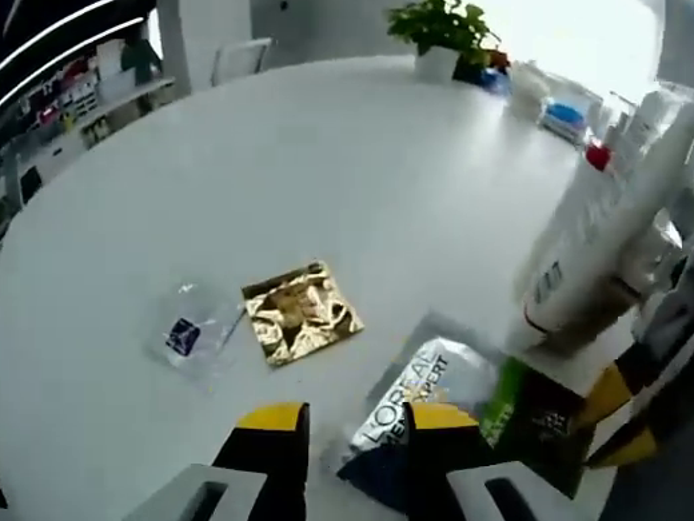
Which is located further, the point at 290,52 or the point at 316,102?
the point at 290,52

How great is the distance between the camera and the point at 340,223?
240mm

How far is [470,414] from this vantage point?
0.130m

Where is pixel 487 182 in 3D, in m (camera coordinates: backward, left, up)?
(-0.298, -0.166, 0.095)

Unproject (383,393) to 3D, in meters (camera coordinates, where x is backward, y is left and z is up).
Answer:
(-0.144, -0.021, -0.073)

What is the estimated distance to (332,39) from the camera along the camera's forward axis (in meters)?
2.015

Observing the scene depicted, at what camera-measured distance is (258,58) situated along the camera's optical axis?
0.994 m

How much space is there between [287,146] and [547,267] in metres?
0.330

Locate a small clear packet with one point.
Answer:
(194, 334)

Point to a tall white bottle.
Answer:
(598, 234)

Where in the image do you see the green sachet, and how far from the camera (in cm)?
(539, 421), 12.0 cm

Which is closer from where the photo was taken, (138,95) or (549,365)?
(549,365)

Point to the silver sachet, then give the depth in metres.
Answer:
[419, 394], 0.141 metres

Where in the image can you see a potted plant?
(438, 20)

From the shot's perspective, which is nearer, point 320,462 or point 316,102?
point 320,462

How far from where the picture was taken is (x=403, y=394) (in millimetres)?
142

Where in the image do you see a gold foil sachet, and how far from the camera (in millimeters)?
(300, 314), 180 millimeters

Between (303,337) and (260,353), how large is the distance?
0.029m

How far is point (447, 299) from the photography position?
0.186m

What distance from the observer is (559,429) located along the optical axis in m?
0.114

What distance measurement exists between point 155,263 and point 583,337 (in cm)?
33.6

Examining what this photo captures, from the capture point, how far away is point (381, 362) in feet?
0.514

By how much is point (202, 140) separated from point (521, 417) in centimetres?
52.1
